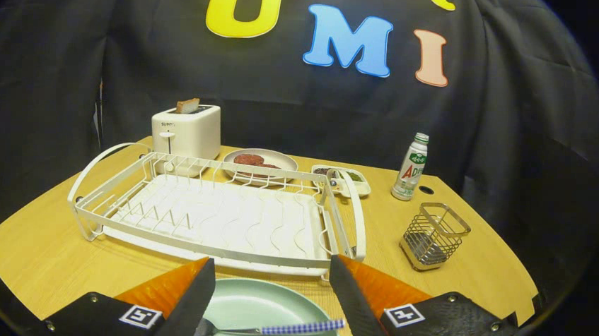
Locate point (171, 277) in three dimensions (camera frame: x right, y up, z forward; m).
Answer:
(-0.068, -0.070, 0.100)

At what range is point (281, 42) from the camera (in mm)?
737

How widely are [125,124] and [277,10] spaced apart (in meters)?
0.82

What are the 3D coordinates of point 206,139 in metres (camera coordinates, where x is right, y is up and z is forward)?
(-0.234, 0.085, 0.552)

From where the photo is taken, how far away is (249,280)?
0.23 m

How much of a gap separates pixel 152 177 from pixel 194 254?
28.7 centimetres

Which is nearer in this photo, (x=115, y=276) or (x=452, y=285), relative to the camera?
(x=115, y=276)

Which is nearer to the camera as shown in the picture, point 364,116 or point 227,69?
point 227,69

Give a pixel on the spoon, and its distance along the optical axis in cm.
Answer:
[264, 329], 17.7 cm

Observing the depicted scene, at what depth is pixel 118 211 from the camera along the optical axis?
319mm

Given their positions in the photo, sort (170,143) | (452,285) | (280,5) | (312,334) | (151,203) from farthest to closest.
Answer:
(280,5)
(170,143)
(151,203)
(452,285)
(312,334)

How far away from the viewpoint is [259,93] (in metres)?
0.80

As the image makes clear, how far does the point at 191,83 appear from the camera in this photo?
751mm

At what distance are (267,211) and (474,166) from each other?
99.7 cm

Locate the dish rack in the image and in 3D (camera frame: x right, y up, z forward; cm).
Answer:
(214, 218), at (-14.7, -10.2, 37.7)

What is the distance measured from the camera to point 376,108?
863 mm

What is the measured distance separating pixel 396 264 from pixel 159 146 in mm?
550

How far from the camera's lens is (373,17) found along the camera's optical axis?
714mm

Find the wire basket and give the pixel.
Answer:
[432,235]

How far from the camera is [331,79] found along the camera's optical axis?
0.81 m
